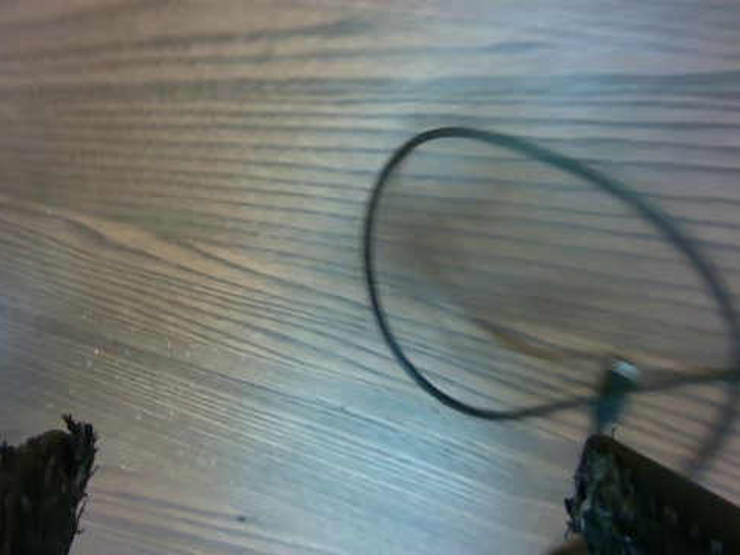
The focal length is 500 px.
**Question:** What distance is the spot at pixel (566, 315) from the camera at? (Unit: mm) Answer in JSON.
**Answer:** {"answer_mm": 236}

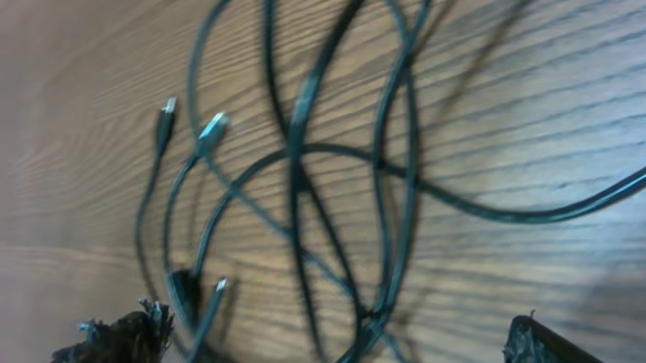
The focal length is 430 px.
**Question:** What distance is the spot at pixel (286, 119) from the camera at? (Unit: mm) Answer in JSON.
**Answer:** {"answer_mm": 259}

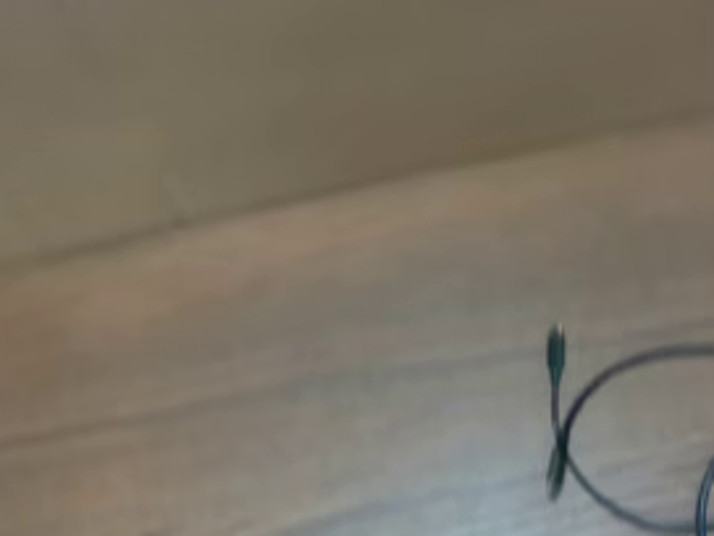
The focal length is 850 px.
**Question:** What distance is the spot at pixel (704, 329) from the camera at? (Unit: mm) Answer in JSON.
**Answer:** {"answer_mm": 592}

